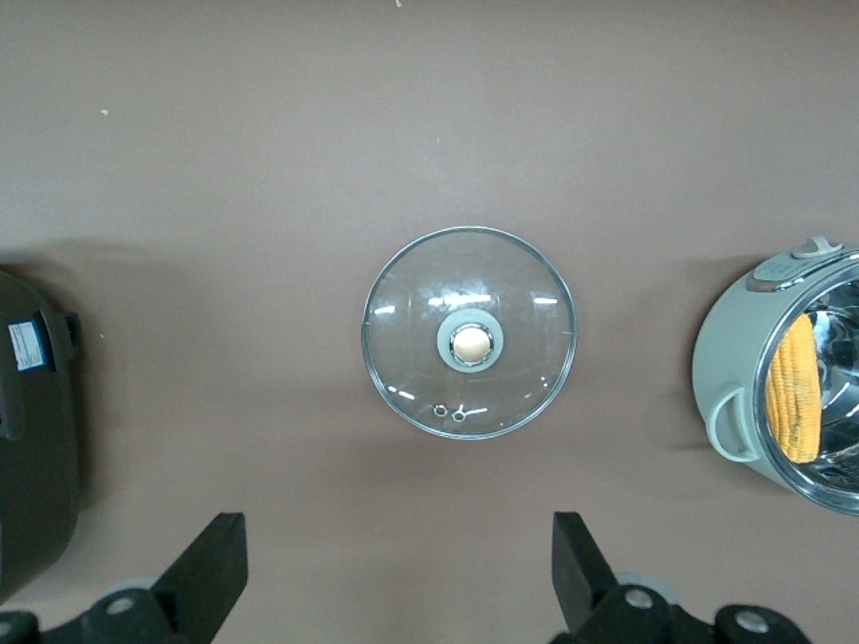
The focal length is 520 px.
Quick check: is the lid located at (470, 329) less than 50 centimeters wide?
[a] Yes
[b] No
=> [a] Yes
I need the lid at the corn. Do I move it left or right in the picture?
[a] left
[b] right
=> [b] right
